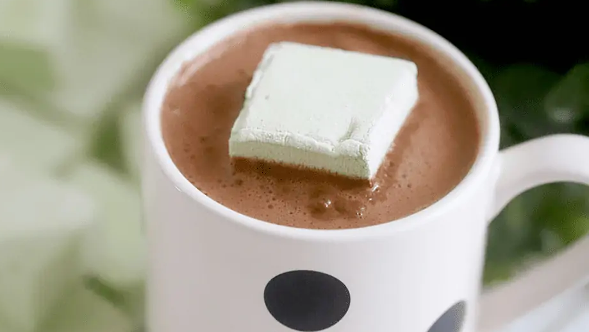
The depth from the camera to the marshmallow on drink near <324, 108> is 13.1 inches.
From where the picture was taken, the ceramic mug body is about 12.8 inches away.
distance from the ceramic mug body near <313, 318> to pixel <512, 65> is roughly 4.2 inches
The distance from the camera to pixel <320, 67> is 13.5 inches.
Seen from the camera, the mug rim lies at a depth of 14.7 inches.
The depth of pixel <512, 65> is 15.4 inches.
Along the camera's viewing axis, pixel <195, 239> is 12.9 inches out.
